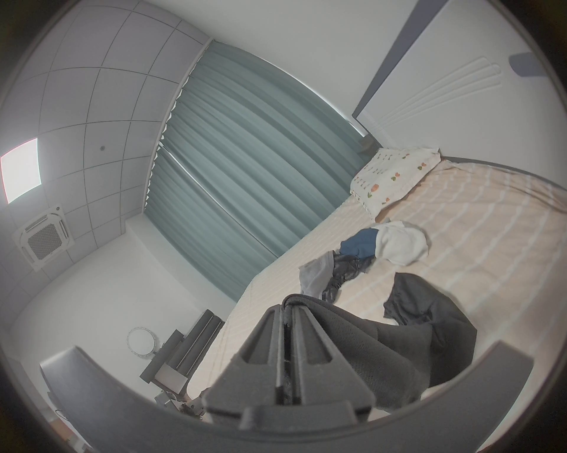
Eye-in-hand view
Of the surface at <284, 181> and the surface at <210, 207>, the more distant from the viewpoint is the surface at <210, 207>.
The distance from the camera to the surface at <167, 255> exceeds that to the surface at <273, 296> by one hundred fifty-one centimetres.
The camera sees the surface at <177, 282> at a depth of two hundred thirty-seven centimetres.
